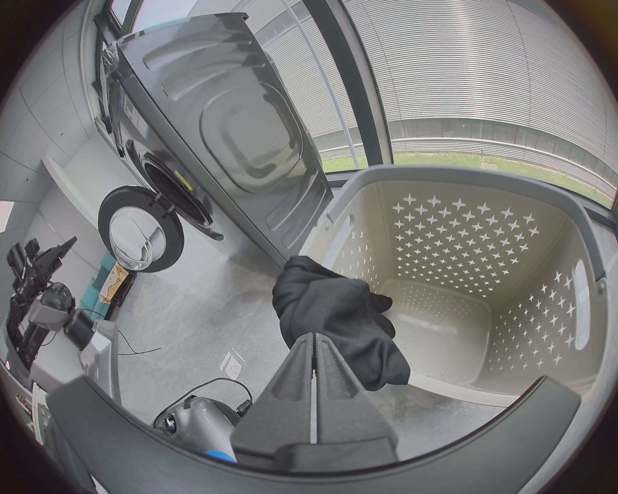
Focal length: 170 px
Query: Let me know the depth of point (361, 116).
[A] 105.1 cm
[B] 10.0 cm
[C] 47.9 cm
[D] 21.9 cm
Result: C
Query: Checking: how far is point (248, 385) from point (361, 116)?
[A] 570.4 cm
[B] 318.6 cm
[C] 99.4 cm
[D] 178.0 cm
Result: C
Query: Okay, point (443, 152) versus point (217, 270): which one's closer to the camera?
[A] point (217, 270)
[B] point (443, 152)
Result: B
